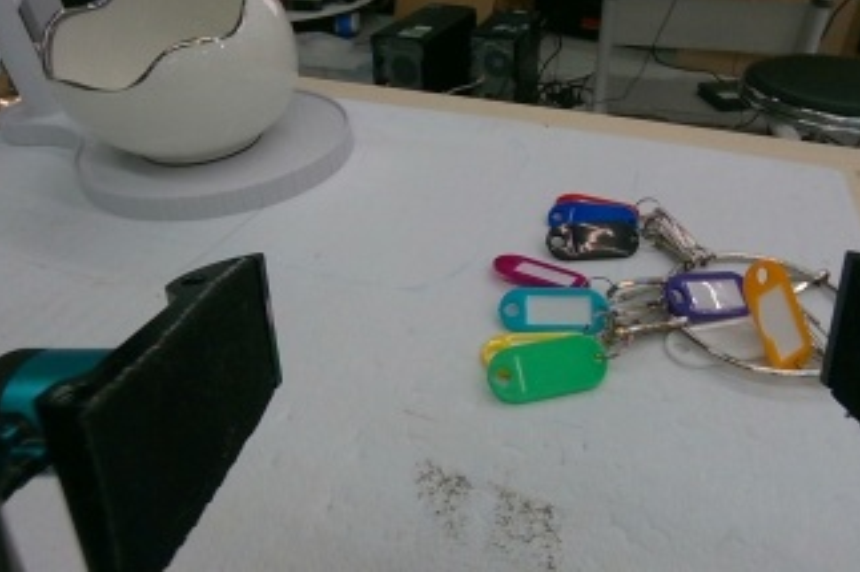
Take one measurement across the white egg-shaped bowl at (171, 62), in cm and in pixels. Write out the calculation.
Physical size ≈ 12.4 cm
Edge pixels: (74, 115), (283, 11)
Size in pixels = √((283 − 74)² + (115 − 11)²) = 233 px
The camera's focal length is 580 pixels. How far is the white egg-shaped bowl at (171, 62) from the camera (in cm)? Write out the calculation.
Depth = focal length × physical size / size in pixels = 580 × 12.4 / 233 = 30.9 cm
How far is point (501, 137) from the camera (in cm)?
40.3
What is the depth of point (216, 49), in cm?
29.2
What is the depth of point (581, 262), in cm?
29.0
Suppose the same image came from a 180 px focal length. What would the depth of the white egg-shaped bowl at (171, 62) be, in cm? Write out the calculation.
Depth = focal length × physical size / size in pixels = 180 × 12.4 / 233 = 9.6 cm
